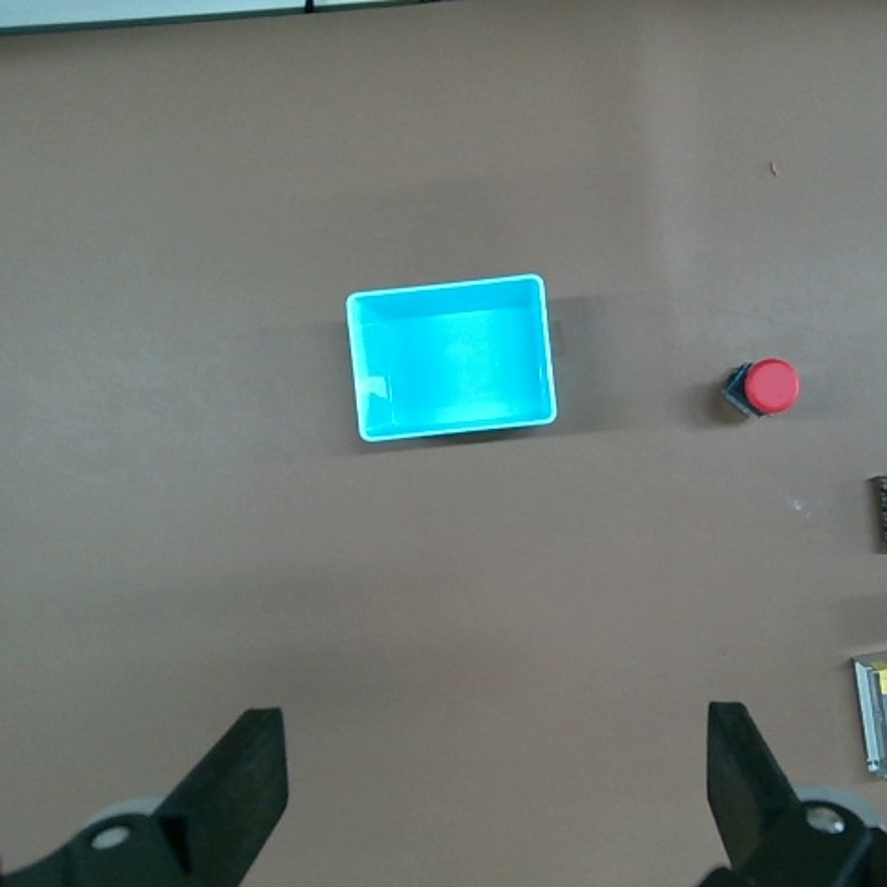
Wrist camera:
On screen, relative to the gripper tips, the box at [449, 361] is higher.
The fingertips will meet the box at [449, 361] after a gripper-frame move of 0.068 metres left, 0.099 metres up and 0.432 metres forward.
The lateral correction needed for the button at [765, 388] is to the right.
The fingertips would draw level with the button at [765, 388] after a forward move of 0.351 metres.
